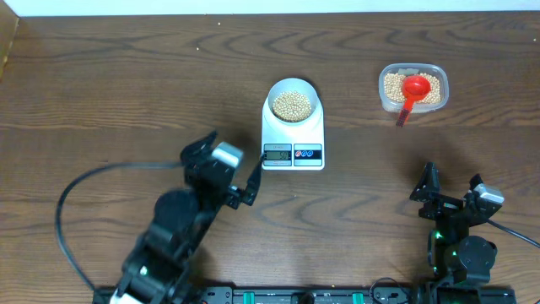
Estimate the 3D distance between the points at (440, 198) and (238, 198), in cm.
35.9
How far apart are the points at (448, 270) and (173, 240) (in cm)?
44.9
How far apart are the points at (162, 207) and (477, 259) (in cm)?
47.0
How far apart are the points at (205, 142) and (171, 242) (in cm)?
19.7
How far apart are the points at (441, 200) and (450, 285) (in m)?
0.142
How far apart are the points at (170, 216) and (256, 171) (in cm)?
17.6
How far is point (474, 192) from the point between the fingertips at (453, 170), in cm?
6.0
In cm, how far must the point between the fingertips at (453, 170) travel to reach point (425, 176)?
6.0
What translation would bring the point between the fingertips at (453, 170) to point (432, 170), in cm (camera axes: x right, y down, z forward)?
-5.3, -0.1, -2.9
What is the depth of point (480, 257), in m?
0.584
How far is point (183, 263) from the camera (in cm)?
55.0
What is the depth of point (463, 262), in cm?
58.2
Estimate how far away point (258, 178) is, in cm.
62.3
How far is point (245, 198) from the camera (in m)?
0.648
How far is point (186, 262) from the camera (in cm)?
55.2
